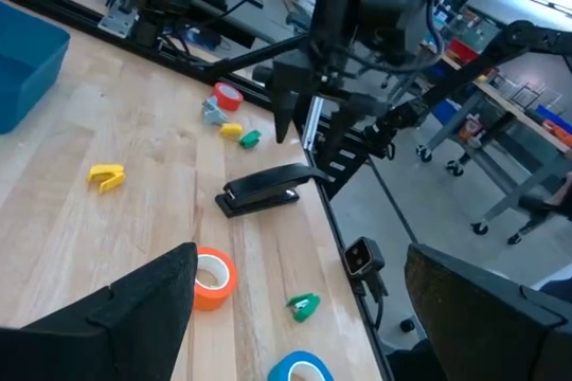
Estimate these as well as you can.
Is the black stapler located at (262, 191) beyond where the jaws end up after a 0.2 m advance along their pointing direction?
yes

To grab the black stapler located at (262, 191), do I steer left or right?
left

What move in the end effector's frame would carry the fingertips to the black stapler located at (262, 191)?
0.017 m left / 0.101 m down / 0.346 m forward

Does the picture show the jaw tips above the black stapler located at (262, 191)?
no

